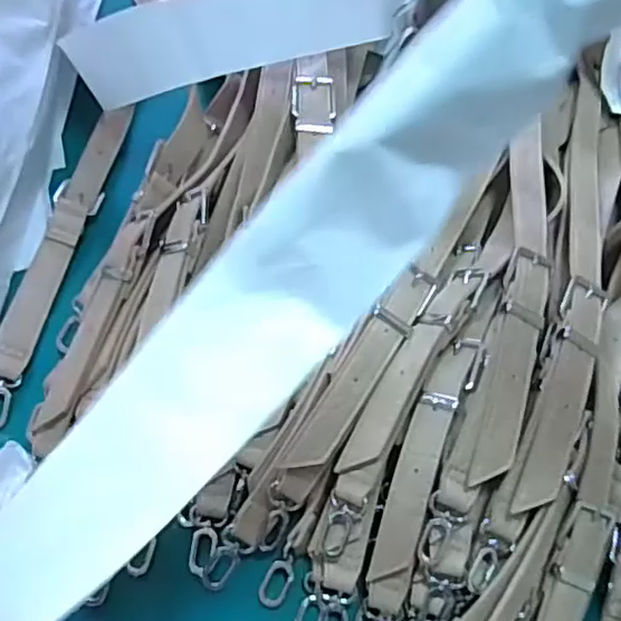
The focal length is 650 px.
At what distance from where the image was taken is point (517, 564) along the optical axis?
38.3cm

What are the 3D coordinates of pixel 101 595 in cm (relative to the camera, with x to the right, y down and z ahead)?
(-13.1, 17.9, 39.0)

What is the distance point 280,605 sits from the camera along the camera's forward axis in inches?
15.69

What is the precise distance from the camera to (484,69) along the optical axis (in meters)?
0.229

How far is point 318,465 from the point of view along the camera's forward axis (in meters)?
0.397

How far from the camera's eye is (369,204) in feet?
0.813

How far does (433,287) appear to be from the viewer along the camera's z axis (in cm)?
45.0

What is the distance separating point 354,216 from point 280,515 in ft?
0.756

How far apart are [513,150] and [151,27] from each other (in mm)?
286

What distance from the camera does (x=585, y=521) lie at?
39.8 centimetres

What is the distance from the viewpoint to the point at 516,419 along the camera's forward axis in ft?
1.302

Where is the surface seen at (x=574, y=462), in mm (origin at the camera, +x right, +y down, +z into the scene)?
(161, 96, 401)

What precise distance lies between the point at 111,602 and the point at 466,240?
13.94 inches

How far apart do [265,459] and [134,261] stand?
6.23 inches

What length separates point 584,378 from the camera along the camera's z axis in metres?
0.418

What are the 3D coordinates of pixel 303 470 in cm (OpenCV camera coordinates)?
(-0.5, 10.2, 40.2)
